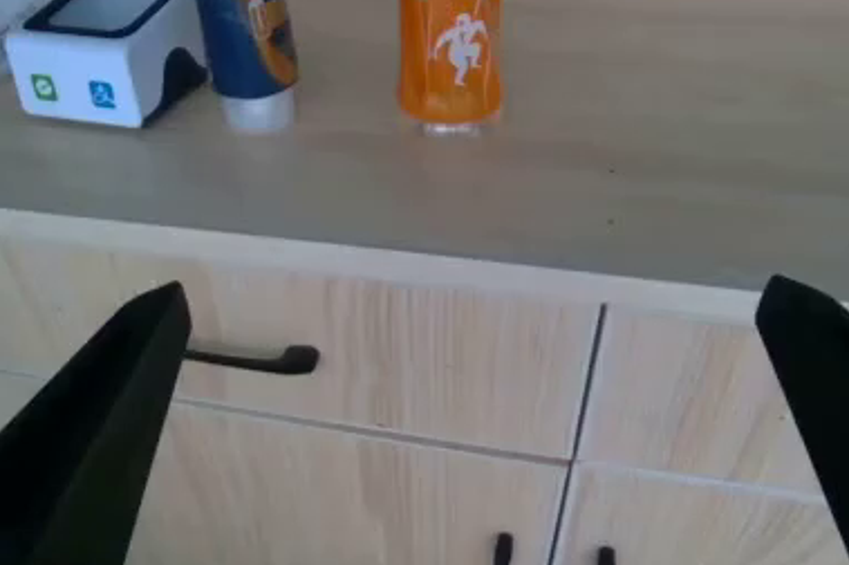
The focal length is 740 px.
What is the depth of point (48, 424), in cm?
8.5
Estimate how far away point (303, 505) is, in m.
0.60
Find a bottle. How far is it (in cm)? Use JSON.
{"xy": [469, 88], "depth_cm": 43.5}
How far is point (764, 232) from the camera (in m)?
0.42
